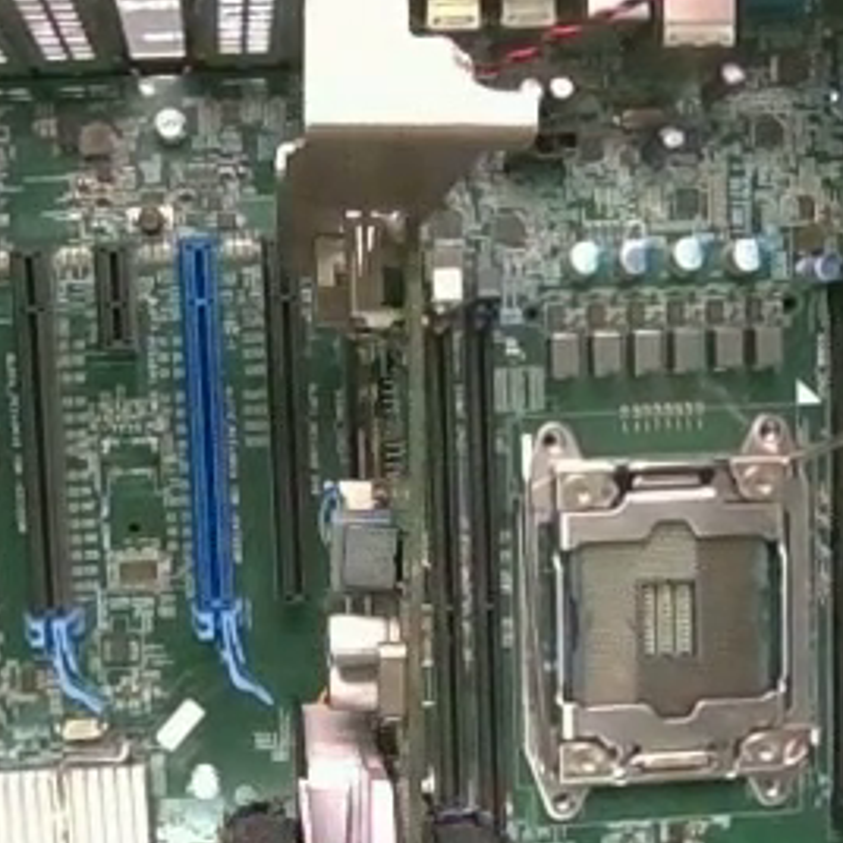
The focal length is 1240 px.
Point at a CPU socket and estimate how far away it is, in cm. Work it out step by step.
Location: (668, 570)
Edges: (661, 460), (671, 781)
Apparent size = √((671 − 661)² + (781 − 460)²) = 321 px
Physical size ≈ 8.3 cm
Depth = focal length × physical size / apparent size = 1240 × 8.3 / 321 = 32.1 cm
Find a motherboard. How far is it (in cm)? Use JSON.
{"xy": [611, 517], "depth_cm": 31.2}
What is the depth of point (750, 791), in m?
0.323
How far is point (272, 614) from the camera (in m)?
0.314
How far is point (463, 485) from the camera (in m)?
0.312
